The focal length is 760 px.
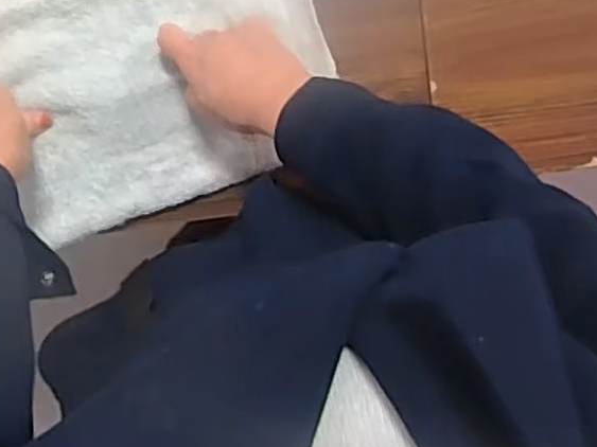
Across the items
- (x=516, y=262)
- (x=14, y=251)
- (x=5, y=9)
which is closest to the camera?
(x=516, y=262)

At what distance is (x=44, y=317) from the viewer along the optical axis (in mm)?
689

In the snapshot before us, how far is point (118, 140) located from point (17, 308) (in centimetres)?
22.1

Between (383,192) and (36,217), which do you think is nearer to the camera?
(383,192)

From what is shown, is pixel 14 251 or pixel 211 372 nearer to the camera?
pixel 211 372

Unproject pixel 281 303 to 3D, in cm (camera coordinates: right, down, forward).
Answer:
(-0.7, 3.1, 30.6)

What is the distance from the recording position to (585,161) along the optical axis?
705 millimetres

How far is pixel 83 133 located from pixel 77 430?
411 mm

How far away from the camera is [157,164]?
0.65 metres

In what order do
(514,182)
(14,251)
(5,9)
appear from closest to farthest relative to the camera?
(514,182)
(14,251)
(5,9)

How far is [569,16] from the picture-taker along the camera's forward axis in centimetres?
67.1

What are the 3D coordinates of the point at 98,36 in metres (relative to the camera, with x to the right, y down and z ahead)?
(-0.168, -0.157, 0.630)

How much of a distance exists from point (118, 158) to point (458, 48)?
31.3 cm

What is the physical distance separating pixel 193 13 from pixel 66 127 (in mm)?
145

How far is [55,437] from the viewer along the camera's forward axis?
0.895ft

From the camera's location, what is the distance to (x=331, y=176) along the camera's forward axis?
481 mm

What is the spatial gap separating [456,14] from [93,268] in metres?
0.40

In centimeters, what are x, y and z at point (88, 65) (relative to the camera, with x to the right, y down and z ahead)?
(-17.7, -13.3, 63.2)

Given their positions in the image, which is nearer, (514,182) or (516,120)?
(514,182)

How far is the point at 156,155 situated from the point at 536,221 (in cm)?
35.9

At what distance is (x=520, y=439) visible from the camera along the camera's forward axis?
0.732ft

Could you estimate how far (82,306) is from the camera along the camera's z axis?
70.2 cm

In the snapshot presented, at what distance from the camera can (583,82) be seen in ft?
2.24
